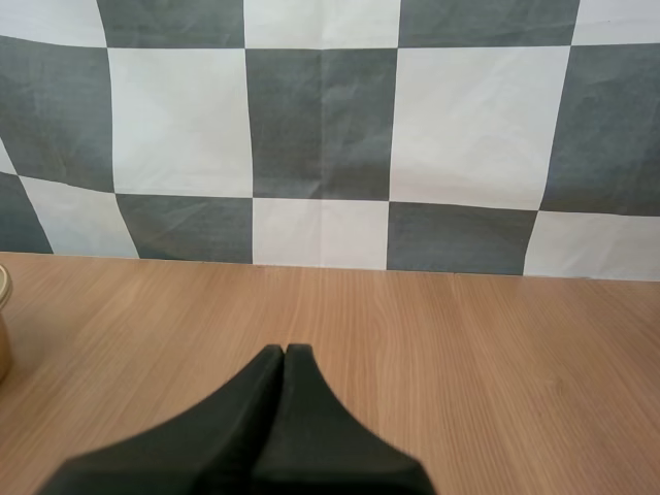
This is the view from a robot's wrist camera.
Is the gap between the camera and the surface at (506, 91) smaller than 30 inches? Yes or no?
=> yes
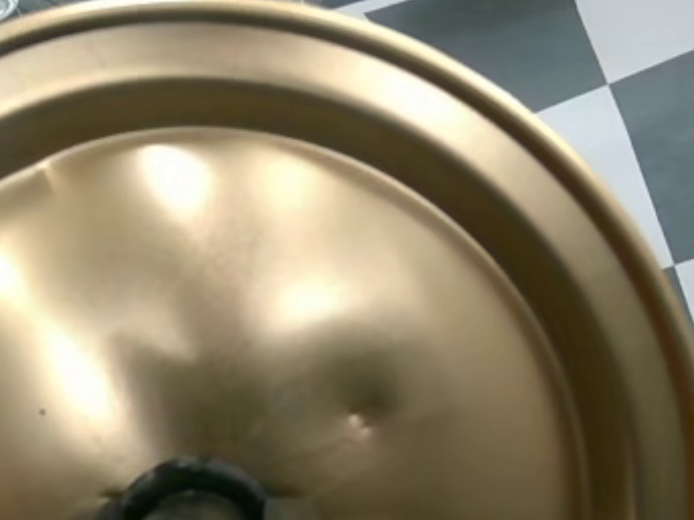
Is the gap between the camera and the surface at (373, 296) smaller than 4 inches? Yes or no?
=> no
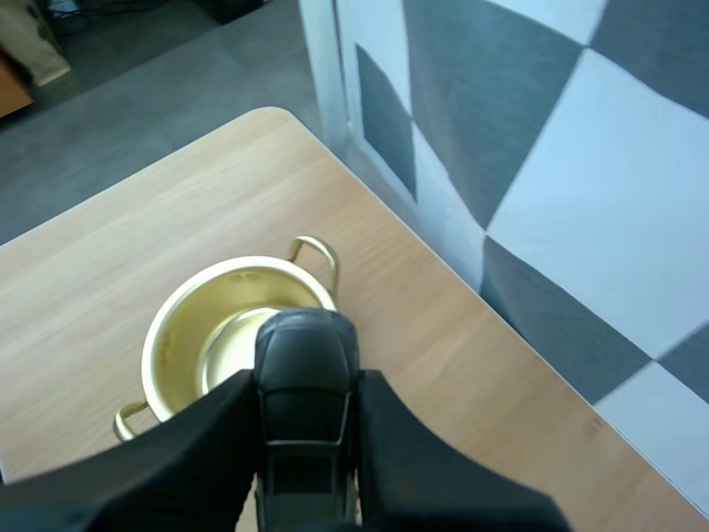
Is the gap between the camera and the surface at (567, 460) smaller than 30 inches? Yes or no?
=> yes
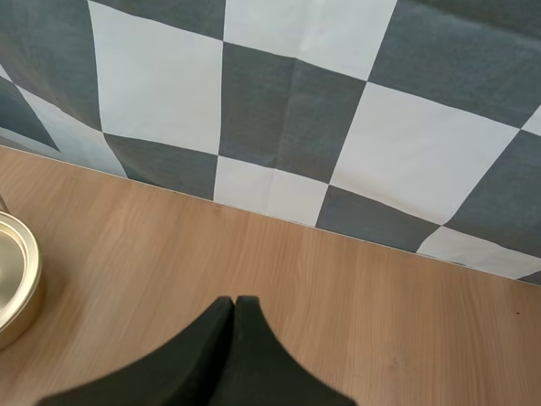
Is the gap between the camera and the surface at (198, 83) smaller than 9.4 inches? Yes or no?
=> no
